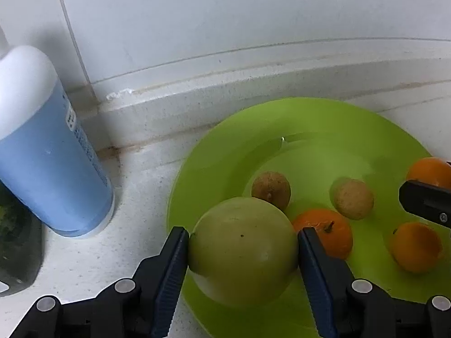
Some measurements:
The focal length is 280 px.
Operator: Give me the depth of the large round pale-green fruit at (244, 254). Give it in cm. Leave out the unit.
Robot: 9.3
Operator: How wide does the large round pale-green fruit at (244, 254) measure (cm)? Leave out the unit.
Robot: 4.2
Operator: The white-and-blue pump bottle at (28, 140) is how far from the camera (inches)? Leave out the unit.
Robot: 3.8
